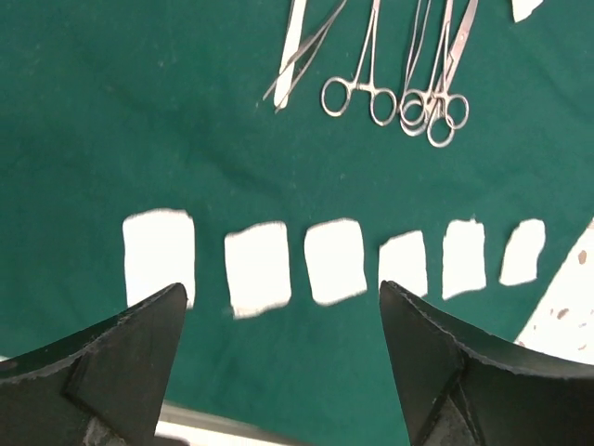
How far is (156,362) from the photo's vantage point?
11.4 centimetres

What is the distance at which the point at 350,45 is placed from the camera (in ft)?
0.894

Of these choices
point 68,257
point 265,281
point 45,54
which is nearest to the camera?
point 45,54

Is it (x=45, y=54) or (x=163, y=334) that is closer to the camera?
(x=163, y=334)

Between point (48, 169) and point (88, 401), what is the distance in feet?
0.677

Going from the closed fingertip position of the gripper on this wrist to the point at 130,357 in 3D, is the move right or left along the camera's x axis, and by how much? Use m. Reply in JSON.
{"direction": "left", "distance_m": 0.038}

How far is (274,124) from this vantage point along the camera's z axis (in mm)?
269

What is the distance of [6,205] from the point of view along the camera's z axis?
8.94 inches

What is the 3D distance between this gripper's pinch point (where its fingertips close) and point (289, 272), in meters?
0.151

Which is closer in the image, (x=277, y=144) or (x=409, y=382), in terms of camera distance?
(x=409, y=382)

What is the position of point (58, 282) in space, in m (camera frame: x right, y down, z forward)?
(-0.169, 0.038, 0.246)

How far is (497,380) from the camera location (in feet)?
0.205

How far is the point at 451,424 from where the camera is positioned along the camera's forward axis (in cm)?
8.1

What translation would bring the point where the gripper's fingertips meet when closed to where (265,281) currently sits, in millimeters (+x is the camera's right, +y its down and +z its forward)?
(-22, 20, 143)

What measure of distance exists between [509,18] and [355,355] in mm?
330

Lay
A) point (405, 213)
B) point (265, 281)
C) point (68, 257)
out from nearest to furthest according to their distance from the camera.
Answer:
point (68, 257)
point (265, 281)
point (405, 213)

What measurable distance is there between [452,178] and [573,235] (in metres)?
0.185

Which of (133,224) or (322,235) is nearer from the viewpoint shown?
(133,224)

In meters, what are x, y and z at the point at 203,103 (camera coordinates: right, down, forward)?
(-0.069, -0.085, 0.250)

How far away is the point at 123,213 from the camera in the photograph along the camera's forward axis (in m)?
0.250

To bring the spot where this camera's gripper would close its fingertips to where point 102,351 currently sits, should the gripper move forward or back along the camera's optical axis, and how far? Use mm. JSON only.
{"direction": "back", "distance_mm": 66}

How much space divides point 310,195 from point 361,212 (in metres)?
0.049

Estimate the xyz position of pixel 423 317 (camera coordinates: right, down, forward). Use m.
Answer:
(0.034, 0.026, 0.102)

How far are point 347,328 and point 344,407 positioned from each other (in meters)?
0.086

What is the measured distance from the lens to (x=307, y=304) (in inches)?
12.28

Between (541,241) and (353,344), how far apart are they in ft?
0.765

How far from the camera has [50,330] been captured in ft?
0.825
